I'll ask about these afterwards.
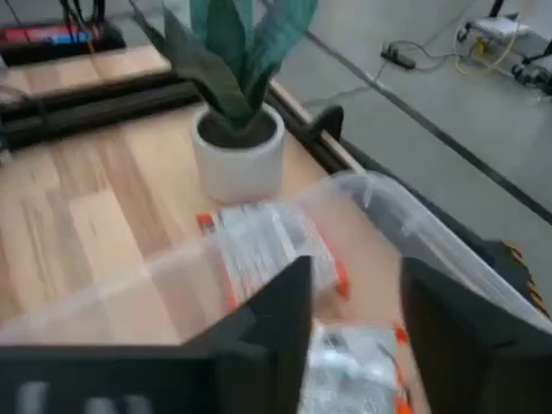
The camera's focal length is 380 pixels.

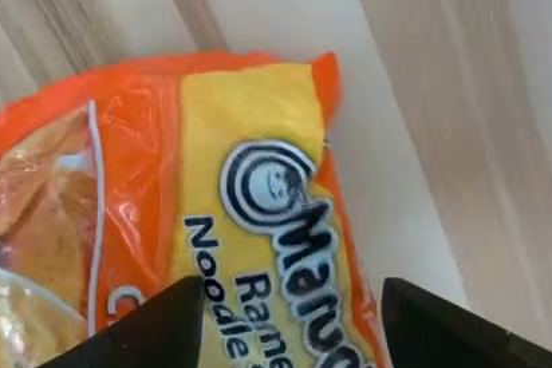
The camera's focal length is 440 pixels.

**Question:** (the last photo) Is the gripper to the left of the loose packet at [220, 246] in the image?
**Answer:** no

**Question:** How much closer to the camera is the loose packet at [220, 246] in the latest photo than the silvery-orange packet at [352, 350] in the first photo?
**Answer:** 13.5 cm

